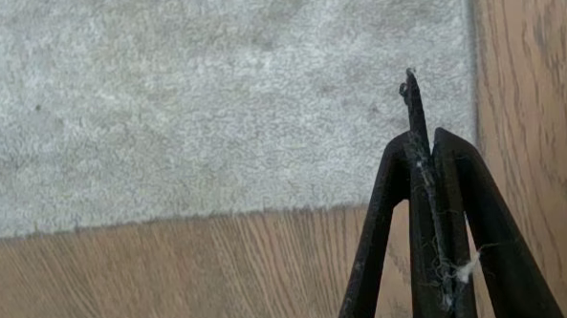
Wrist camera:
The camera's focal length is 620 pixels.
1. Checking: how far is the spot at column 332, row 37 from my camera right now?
approx. 44.3 centimeters
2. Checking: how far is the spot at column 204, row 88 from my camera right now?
approx. 47.9 centimeters
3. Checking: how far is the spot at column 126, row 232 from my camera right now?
approx. 55.3 centimeters
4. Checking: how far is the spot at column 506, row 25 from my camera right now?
approx. 43.1 centimeters
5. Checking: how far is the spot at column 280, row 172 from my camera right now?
approx. 48.8 centimeters
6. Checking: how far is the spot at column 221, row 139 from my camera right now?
approx. 49.1 centimeters
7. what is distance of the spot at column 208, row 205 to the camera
approx. 51.4 centimeters
